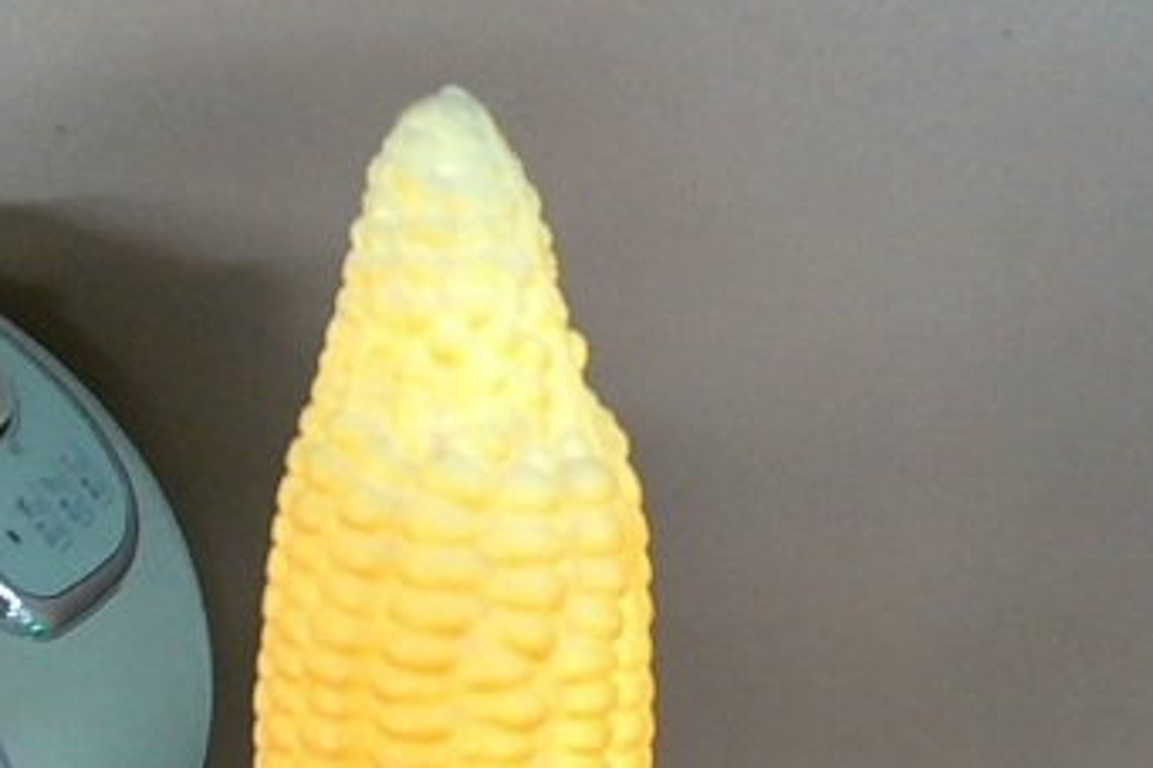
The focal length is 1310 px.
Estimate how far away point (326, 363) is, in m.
0.130
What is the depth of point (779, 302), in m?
0.351
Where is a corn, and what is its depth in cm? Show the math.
Location: (451, 746)
Edges: (258, 674), (647, 674)
Size in the image = 647 − 258 = 389 px
Actual size ≈ 3.9 cm
Depth = focal length × actual size / size in the image = 1310 × 3.9 / 389 = 13.1 cm
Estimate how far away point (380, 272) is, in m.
0.126
